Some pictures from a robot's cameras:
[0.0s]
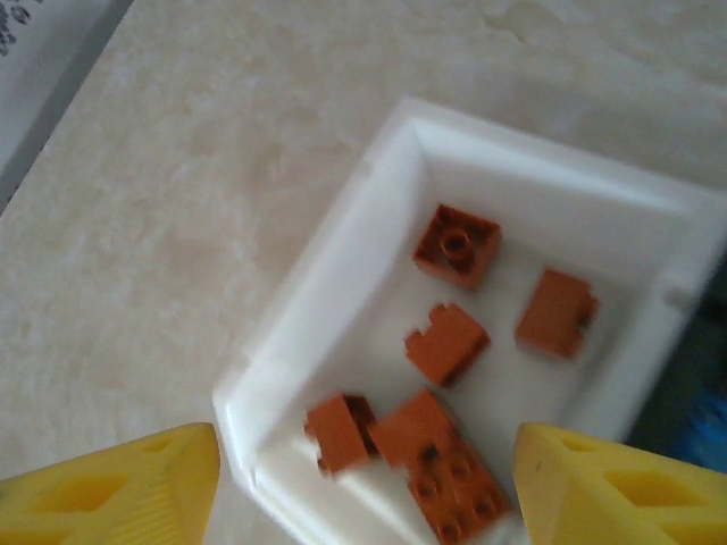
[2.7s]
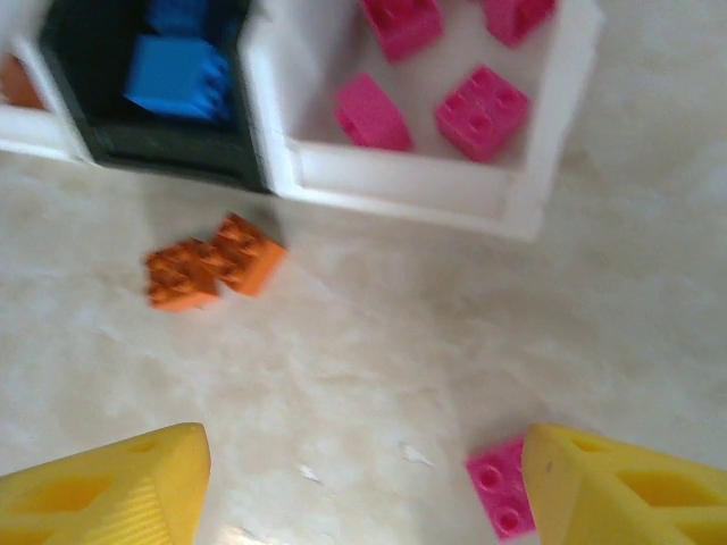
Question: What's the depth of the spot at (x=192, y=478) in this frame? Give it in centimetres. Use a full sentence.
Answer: In camera coordinates, the spot at (x=192, y=478) has a depth of 8.5 cm.

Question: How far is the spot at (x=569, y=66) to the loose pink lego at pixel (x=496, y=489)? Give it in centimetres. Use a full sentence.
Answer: Going straight from the spot at (x=569, y=66) to the loose pink lego at pixel (x=496, y=489) covers 14.9 cm.

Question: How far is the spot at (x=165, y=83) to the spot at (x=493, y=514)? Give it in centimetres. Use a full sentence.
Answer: The straight-line distance between the spot at (x=165, y=83) and the spot at (x=493, y=514) is 23.6 cm.

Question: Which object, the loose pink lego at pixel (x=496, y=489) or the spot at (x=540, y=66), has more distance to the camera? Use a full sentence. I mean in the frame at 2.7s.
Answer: Depth comparison of the loose pink lego at pixel (x=496, y=489) and the spot at (x=540, y=66): the farther is the spot at (x=540, y=66).

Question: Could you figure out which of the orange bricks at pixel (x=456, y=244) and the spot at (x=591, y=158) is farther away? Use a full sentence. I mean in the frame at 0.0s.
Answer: For the orange bricks at pixel (x=456, y=244) versus the spot at (x=591, y=158), the deeper object is the orange bricks at pixel (x=456, y=244).

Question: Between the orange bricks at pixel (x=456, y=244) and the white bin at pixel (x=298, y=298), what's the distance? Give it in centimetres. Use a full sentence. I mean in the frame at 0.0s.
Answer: distance from the orange bricks at pixel (x=456, y=244) to the white bin at pixel (x=298, y=298) is roughly 8.6 cm

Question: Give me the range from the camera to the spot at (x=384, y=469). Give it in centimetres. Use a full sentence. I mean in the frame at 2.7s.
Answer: The depth of the spot at (x=384, y=469) is 20.4 cm.

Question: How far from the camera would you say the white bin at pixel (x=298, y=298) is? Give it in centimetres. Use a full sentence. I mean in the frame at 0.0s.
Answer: The camera depth at the white bin at pixel (x=298, y=298) is 17.0 cm.

